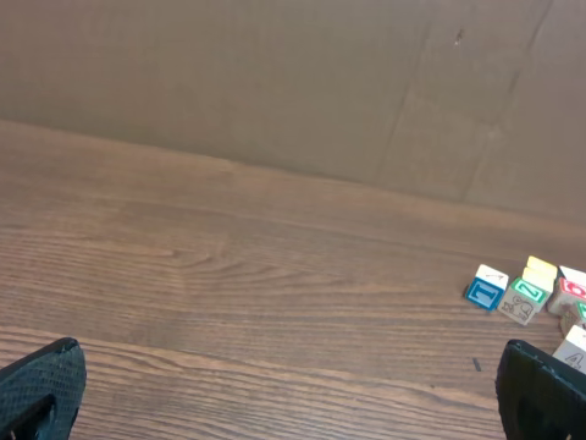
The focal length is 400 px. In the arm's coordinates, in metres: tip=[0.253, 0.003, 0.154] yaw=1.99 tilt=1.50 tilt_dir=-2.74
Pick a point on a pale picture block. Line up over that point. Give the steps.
Pale picture block: at (584, 350)
Spot straight below the gripper: below the picture
Error right in the picture ≈ 0.286 m
Error up in the picture ≈ 0.167 m
Picture right, in the arm's axes = (cos(yaw), sin(yaw)) = (cos(1.99), sin(1.99)) = (-0.407, 0.913)
Picture up, in the arm's axes = (-sin(yaw), cos(yaw)) = (-0.913, -0.407)
Move = error right × picture right + error up × picture up = 0.286 × (-0.407, 0.913) + 0.167 × (-0.913, -0.407) = (-0.269, 0.193) m
Target = tip + move = (0.253, 0.003) + (-0.269, 0.193) = (-0.016, 0.196) m
Distance to move = √((-0.269)² + 0.193²) = 0.331 m
Lined up before the move (within 0.02 m)? 0.331 ≥ 0.02, so no
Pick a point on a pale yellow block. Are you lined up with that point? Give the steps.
Pale yellow block: at (535, 263)
Spot straight below the gripper: below the picture
Error right in the picture ≈ 0.310 m
Error up in the picture ≈ 0.291 m
Picture right, in the arm's axes = (cos(yaw), sin(yaw)) = (cos(1.99), sin(1.99)) = (-0.407, 0.913)
Picture up, in the arm's axes = (-sin(yaw), cos(yaw)) = (-0.913, -0.407)
Move = error right × picture right + error up × picture up = 0.310 × (-0.407, 0.913) + 0.291 × (-0.913, -0.407) = (-0.392, 0.165) m
Target = tip + move = (0.253, 0.003) + (-0.392, 0.165) = (-0.139, 0.168) m
Distance to move = √((-0.392)² + 0.165²) = 0.425 m
Lined up (within 0.02 m)? 0.425 ≥ 0.02, so no
